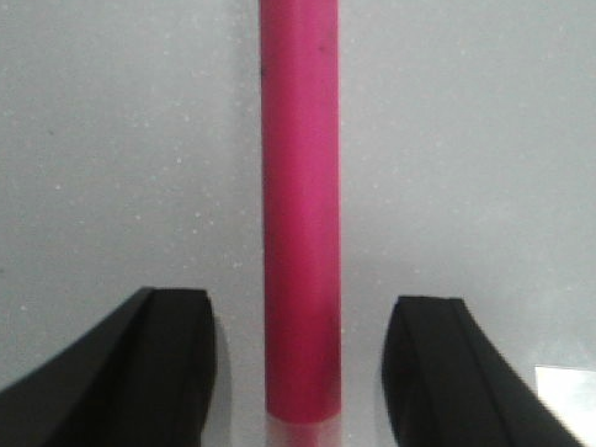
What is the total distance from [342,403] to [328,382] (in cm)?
1.4

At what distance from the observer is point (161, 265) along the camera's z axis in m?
0.121

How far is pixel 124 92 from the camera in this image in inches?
4.66

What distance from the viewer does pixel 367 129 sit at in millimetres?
120

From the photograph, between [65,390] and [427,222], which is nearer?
[65,390]

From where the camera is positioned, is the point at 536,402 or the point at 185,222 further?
the point at 185,222

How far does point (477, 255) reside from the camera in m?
0.122

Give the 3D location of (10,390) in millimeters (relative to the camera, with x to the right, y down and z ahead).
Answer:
(-37, 21, 79)

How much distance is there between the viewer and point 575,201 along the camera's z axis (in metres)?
0.121

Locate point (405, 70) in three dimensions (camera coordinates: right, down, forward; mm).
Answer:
(21, -30, 119)

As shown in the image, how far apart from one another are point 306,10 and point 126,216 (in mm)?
53

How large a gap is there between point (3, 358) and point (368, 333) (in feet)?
0.240

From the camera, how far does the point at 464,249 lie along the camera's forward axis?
0.122m

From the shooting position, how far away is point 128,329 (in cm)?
9.6

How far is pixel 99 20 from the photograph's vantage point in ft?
0.385

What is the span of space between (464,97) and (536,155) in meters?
0.018

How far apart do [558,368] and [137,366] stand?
84 millimetres

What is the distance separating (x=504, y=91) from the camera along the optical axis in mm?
119

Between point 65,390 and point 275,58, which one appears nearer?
point 65,390

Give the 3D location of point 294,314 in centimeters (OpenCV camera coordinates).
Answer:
(-0.1, 1.7, 11.1)

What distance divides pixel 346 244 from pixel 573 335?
0.050m
